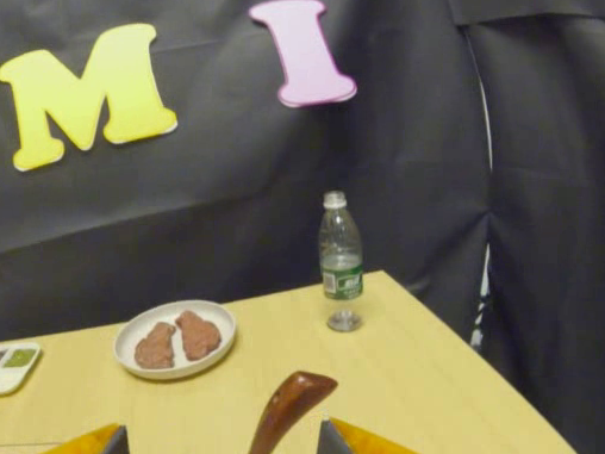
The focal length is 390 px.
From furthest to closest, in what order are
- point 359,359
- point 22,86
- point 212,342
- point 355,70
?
point 355,70 → point 22,86 → point 212,342 → point 359,359

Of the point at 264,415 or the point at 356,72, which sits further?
the point at 356,72

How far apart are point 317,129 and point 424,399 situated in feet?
2.051

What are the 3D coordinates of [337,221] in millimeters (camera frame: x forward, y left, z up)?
(529, -49, 10)

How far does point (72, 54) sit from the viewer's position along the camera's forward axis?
63.9 cm

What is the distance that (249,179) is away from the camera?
2.535 ft

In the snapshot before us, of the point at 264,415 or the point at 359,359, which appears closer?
the point at 264,415

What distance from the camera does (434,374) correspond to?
0.437 meters

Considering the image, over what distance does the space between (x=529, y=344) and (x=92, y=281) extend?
109.3 centimetres

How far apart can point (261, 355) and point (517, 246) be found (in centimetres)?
73.9

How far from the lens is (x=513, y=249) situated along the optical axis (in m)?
0.893

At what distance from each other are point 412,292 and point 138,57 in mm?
904

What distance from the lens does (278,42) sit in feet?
2.477

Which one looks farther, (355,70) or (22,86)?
(355,70)

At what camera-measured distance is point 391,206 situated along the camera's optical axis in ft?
2.909

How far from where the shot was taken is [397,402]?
1.297 ft

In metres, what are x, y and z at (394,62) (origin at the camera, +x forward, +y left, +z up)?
(0.835, -0.243, 0.453)

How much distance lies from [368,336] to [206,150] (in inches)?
19.77

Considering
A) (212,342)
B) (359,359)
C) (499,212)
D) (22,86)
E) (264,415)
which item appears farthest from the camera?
(499,212)

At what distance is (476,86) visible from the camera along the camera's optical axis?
0.885 m

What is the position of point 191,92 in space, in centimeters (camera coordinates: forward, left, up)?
(72.8, 21.3, 32.4)

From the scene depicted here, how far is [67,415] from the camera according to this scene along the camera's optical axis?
0.385m
